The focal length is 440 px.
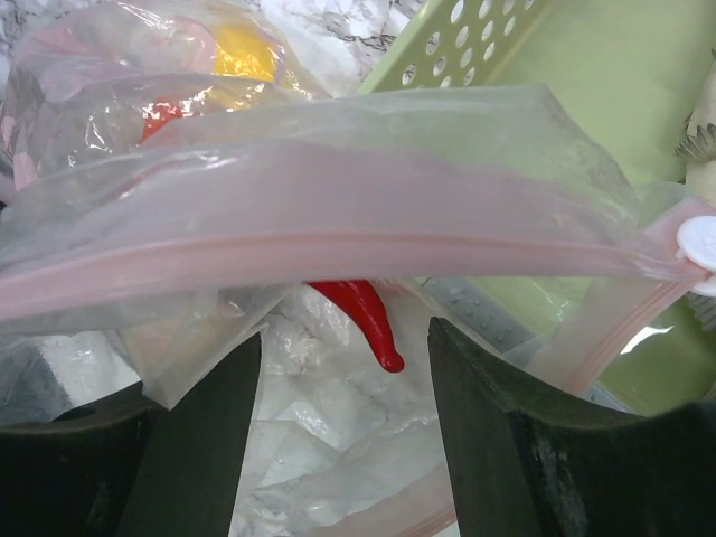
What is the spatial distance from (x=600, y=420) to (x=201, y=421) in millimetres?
75

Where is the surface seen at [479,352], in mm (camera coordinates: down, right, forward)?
(20, 29, 108)

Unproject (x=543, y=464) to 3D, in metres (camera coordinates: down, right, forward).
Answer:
(0.024, 0.023, 0.055)

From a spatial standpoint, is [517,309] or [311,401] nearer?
[517,309]

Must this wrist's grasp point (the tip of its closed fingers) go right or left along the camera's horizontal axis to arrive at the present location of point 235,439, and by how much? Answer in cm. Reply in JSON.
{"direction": "left", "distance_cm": 2.7}

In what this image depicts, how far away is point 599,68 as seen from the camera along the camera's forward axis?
21.3cm

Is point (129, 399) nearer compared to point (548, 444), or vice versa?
point (548, 444)

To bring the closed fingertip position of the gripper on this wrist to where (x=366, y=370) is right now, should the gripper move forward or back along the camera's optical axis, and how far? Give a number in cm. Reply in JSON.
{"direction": "forward", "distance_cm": 8.7}

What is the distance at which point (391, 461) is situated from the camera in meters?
0.227

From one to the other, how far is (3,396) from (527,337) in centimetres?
35.7

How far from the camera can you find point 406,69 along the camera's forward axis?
171 millimetres

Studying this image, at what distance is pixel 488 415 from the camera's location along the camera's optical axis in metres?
0.078

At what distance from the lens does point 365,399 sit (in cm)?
23.4

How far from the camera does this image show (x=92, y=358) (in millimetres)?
292

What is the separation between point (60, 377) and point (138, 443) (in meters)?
0.293

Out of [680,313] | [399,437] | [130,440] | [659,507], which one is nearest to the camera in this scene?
[659,507]

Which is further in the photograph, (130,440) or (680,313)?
(680,313)

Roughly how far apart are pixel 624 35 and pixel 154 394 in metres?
0.252

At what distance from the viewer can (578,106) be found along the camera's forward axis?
214 millimetres

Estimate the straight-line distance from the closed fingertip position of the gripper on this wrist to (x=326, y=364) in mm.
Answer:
100

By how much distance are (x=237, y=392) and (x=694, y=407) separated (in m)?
0.105

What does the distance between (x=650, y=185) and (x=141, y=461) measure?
224 mm

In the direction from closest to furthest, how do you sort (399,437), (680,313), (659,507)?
1. (659,507)
2. (680,313)
3. (399,437)

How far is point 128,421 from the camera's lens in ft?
0.222

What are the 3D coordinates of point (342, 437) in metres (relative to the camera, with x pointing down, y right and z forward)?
(0.090, -0.010, 0.236)

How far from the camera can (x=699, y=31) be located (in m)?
0.201

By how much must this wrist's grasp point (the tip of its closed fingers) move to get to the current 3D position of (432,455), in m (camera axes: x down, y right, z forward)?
(0.074, 0.042, 0.073)
